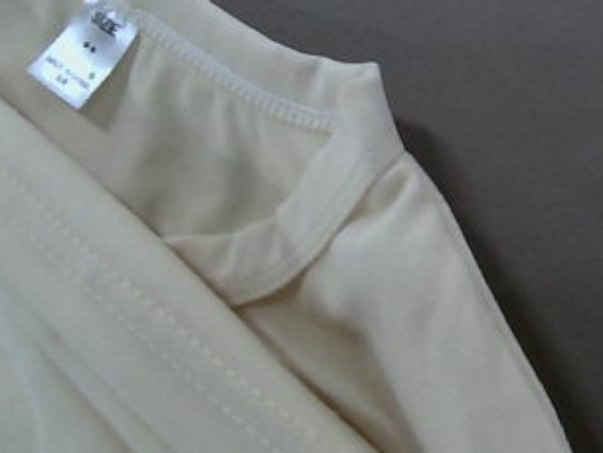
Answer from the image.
What's the depth of the surface at (x=10, y=103) in this frame (centimeters)? Answer in JSON.
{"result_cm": 25.0}
Tell me how far into the scene the surface at (x=196, y=406) sits, measured from the camera. Report lengths in centimeters. Answer in JSON.
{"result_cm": 20.0}
If I drew a straight line from the surface at (x=10, y=103) to the surface at (x=256, y=277), how long would it be (centimeters)? Answer in JSON.
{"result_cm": 8.8}
What distance separates the surface at (x=258, y=78) from the camera (centimeters)? Answer in JSON.
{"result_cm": 21.8}
Give the depth of the surface at (x=596, y=117) relative to the camera. Report lengths in centimeters. Answer in JSON.
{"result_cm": 18.9}
What depth does the camera see the surface at (x=169, y=380) at (centimeters)? Answer in JSON.
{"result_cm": 20.4}
Tell me the distance between the camera and the surface at (x=226, y=283). Report lengths in centimeters. Answer in JSON.
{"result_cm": 21.3}
What distance is the surface at (x=256, y=277) from the camera at (centimeters)? Answer in JSON.
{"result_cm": 21.0}
